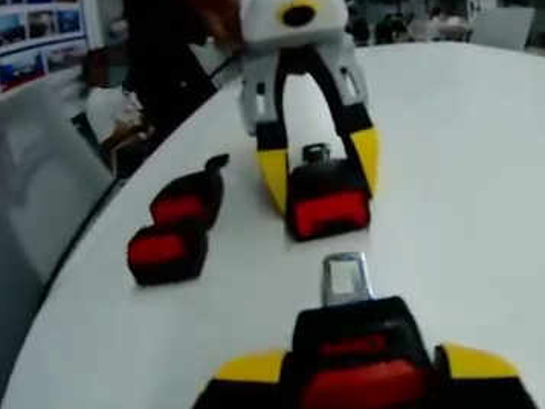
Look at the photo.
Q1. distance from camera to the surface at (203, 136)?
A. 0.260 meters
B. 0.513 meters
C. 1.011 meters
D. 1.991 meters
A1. B

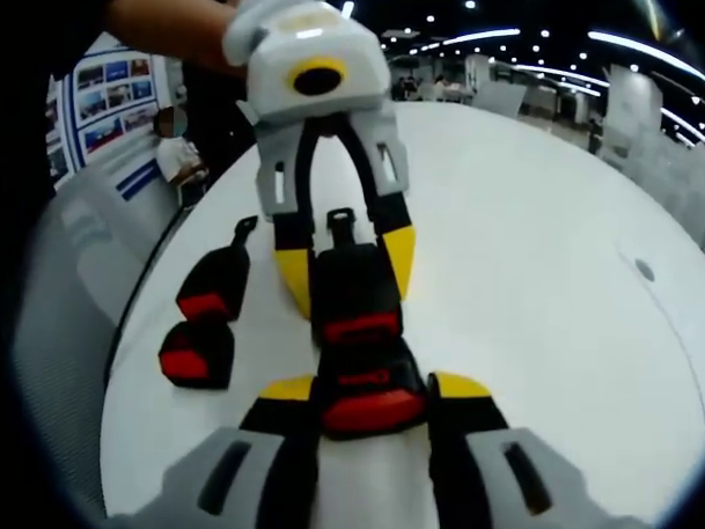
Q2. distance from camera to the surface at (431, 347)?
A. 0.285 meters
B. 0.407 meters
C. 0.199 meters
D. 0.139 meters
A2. D

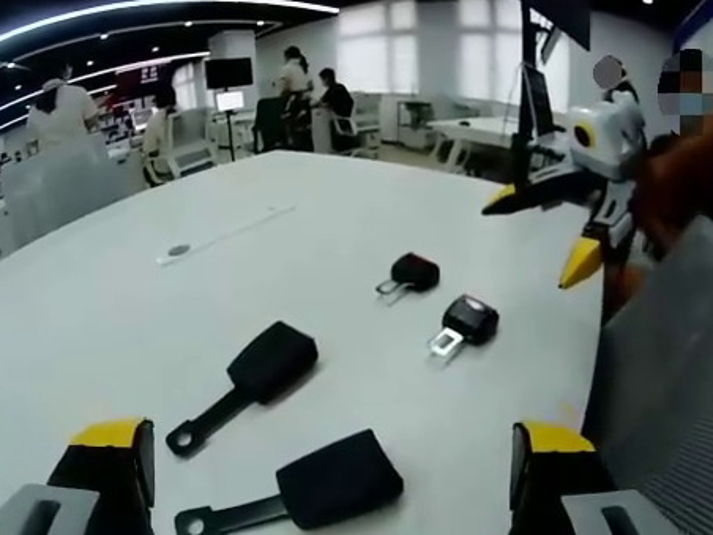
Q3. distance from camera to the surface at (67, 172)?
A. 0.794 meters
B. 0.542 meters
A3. A

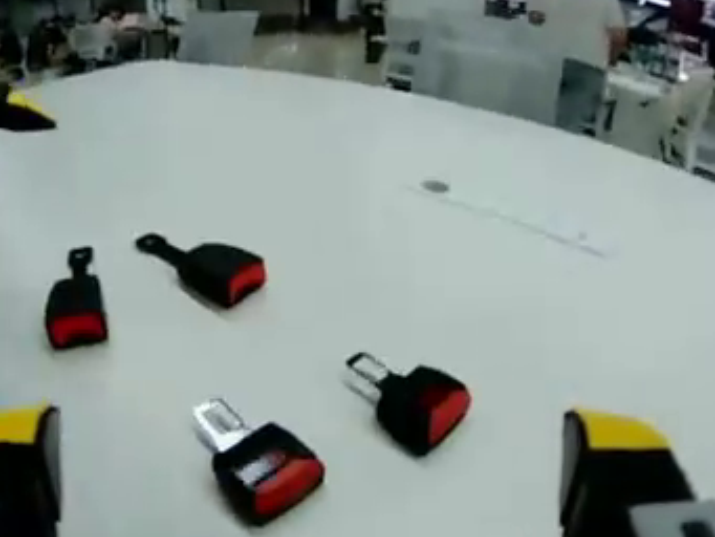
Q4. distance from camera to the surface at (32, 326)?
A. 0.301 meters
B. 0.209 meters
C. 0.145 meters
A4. A

